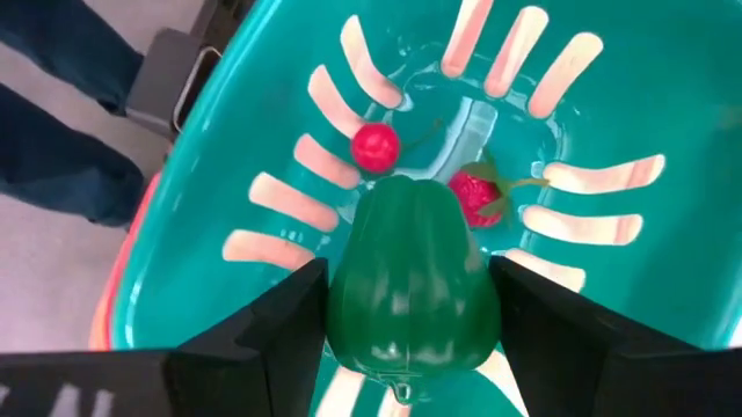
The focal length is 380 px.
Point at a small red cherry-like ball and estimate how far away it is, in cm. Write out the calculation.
Position in the image: (376, 146)
Edge pixels: (376, 123), (376, 173)
Size in the image = 173 − 123 = 50 px
Real size ≈ 2.6 cm
Distance = focal length × real size ÷ size in the image = 380 × 2.6 ÷ 50 = 19.8 cm
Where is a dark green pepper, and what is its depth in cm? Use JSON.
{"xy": [413, 284], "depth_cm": 8.5}
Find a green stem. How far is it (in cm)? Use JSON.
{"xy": [530, 182], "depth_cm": 20.1}
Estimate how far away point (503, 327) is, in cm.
9.4
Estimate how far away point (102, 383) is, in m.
0.036
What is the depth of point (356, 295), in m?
0.087
